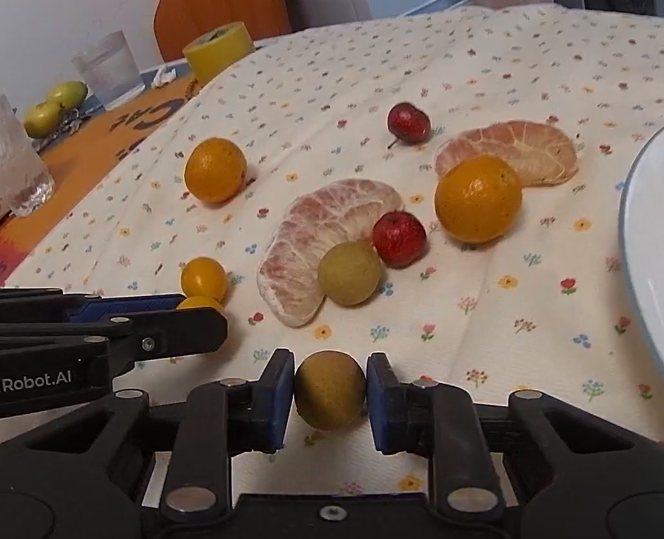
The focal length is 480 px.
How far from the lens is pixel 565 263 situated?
0.593ft

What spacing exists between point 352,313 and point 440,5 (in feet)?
3.361

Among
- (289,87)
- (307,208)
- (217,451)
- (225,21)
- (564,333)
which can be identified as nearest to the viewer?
(217,451)

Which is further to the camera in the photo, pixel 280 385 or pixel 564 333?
pixel 564 333

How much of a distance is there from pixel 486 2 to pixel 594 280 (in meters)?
1.100

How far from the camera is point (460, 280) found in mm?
196

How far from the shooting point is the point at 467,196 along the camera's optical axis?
7.49 inches

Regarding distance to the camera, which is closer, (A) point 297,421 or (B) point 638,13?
(A) point 297,421

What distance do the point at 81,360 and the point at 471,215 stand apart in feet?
0.503

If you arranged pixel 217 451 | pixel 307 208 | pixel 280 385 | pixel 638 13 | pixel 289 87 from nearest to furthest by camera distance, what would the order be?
pixel 217 451 → pixel 280 385 → pixel 307 208 → pixel 289 87 → pixel 638 13

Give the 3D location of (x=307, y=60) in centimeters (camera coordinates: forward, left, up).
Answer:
(44.8, 2.5, 20.9)

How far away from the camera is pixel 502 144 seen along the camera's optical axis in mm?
223

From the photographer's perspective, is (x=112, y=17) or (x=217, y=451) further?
(x=112, y=17)

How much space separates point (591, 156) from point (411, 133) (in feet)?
0.344

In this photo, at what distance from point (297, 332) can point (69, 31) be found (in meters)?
1.234

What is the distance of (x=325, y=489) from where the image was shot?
0.494 ft

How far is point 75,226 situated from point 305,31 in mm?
353

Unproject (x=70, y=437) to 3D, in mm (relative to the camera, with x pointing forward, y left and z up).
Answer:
(74, 48, -31)

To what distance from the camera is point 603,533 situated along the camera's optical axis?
1.80 inches

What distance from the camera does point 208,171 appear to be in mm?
284

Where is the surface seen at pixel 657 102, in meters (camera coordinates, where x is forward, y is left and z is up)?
(0.230, -0.200, 0.100)

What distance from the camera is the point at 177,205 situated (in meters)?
0.326

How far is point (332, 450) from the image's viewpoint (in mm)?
160
